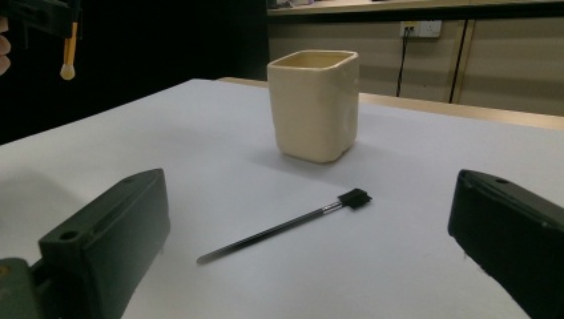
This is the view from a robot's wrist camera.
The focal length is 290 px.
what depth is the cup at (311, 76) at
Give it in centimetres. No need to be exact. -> 28
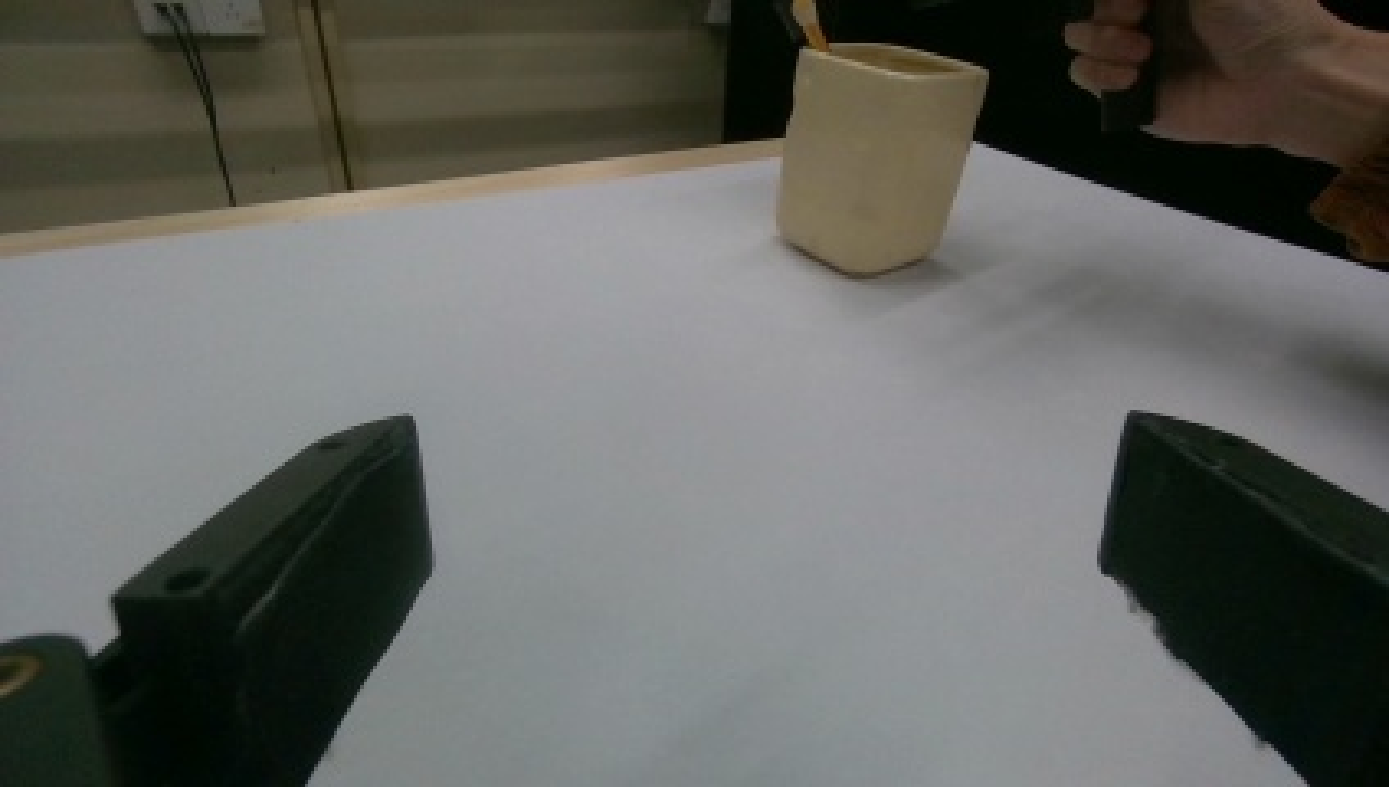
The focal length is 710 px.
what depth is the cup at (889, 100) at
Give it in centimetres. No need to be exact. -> 35
